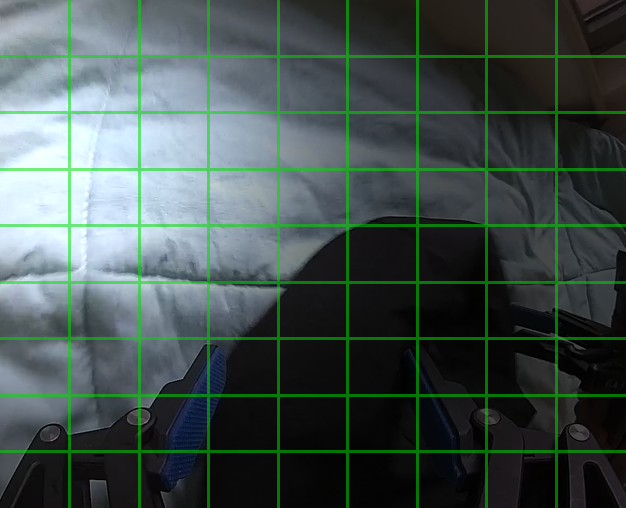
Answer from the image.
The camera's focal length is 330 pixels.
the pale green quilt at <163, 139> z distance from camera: 0.144 metres.
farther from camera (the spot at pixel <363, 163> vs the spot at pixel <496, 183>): The spot at pixel <496, 183>.
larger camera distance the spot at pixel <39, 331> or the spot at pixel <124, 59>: The spot at pixel <124, 59>.
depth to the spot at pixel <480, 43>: 0.358 metres.
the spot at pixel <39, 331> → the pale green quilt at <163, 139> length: 0.105 metres.
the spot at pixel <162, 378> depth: 0.120 metres.
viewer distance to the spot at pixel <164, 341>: 0.125 metres.
